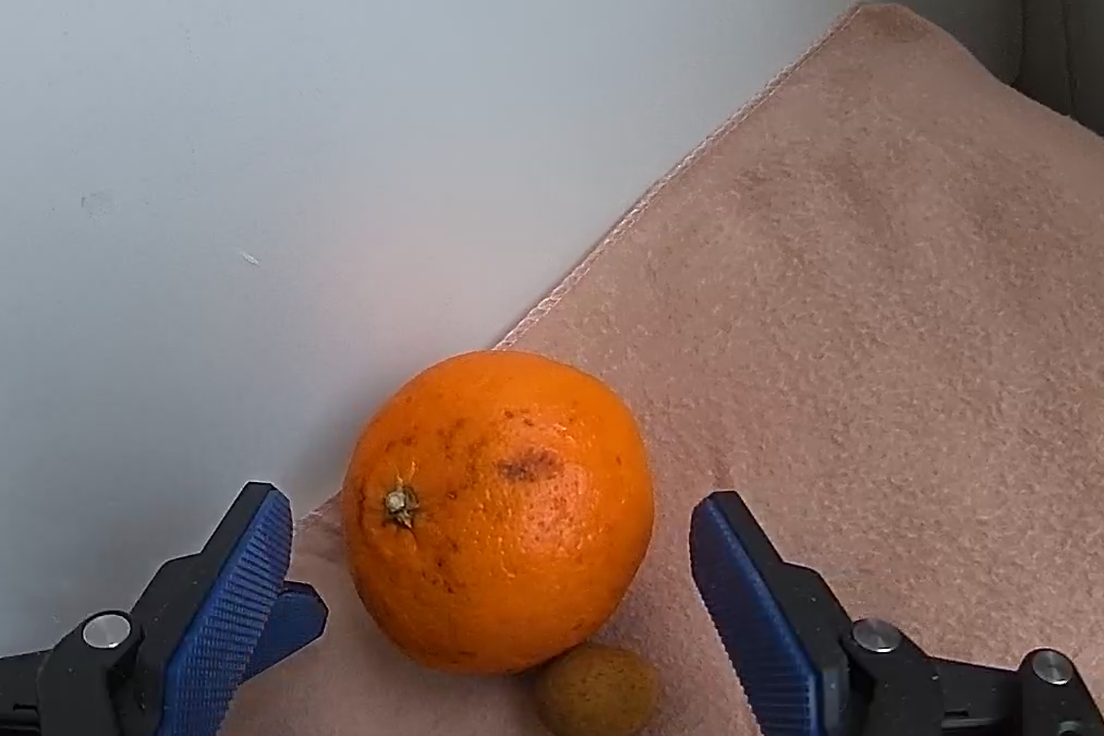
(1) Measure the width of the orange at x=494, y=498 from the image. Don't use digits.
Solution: five centimetres
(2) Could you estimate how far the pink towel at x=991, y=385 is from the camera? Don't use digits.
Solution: ten centimetres
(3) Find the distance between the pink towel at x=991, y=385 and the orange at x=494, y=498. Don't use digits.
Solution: nine centimetres
